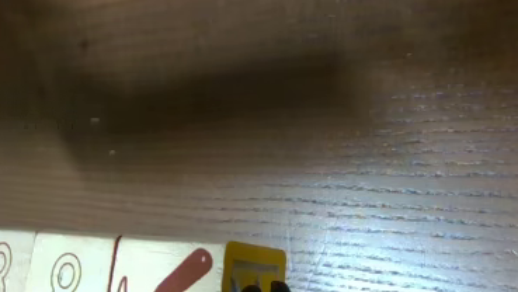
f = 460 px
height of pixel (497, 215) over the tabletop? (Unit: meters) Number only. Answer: 0.000
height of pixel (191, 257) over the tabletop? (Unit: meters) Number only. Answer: 0.078
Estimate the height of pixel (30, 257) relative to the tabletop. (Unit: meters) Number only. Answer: 0.078
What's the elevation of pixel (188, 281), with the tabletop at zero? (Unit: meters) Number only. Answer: 0.081
